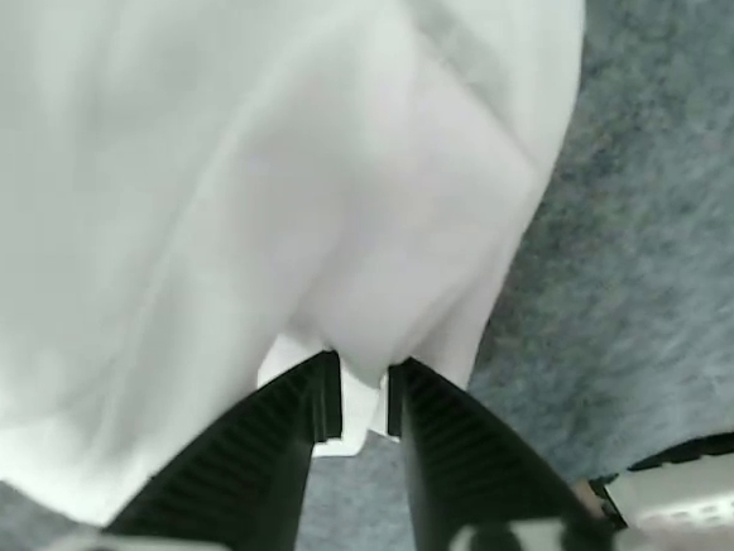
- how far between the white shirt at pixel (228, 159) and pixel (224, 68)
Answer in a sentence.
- I'd say 1.8 centimeters.
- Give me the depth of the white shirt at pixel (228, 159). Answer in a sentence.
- It's about 11.9 centimeters away.
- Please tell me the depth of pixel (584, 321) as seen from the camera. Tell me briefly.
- 15.4 centimeters from the camera.
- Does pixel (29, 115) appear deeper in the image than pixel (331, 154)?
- No.
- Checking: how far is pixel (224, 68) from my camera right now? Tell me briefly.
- About 10.9 centimeters.
